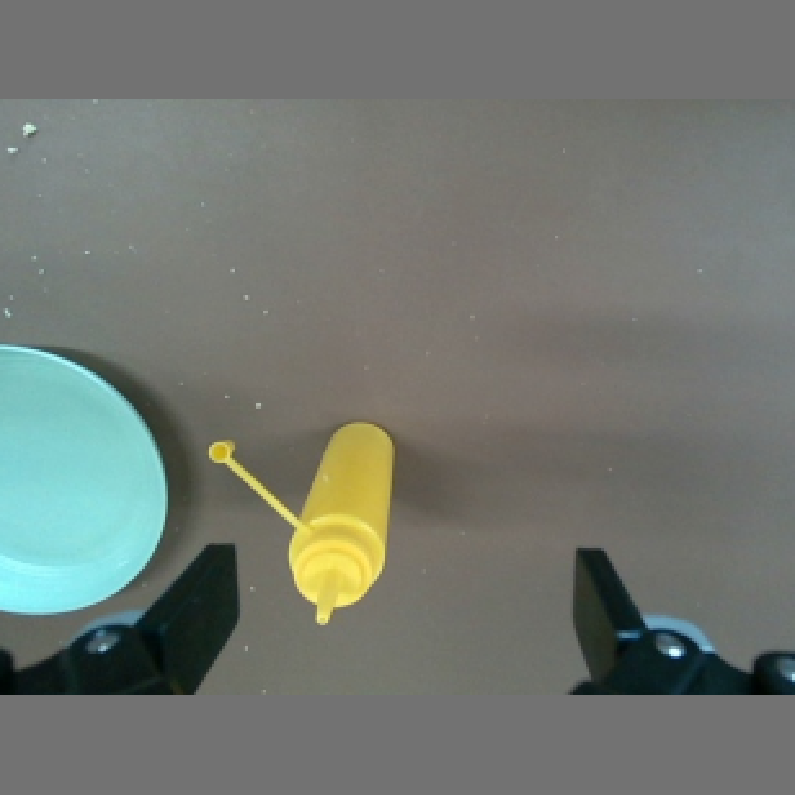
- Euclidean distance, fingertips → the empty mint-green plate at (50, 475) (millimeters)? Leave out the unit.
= 372
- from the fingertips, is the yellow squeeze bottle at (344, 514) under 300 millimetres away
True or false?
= True
